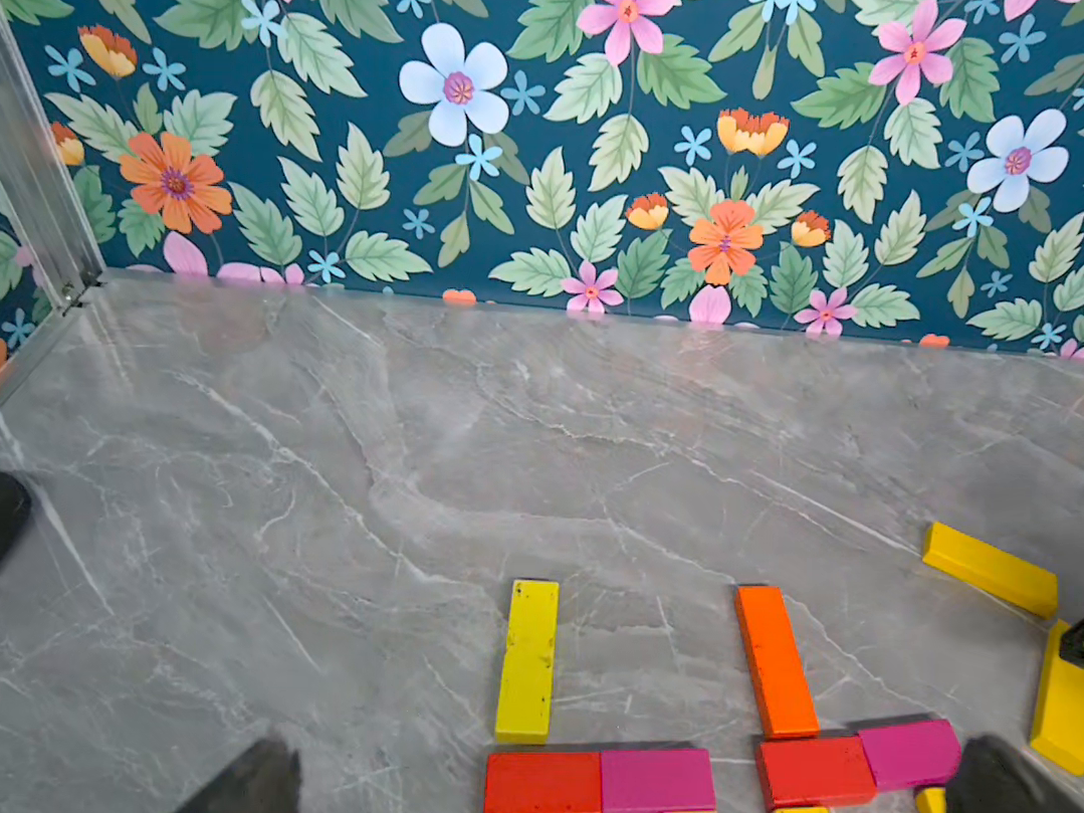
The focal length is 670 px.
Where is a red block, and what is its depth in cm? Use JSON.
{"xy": [534, 784], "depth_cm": 34.7}
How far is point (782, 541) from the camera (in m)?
0.499
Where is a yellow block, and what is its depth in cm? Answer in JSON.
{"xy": [977, 563], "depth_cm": 49.4}
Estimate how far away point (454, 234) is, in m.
0.625
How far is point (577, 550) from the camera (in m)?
0.468
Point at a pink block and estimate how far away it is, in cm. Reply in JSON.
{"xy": [655, 780], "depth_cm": 35.9}
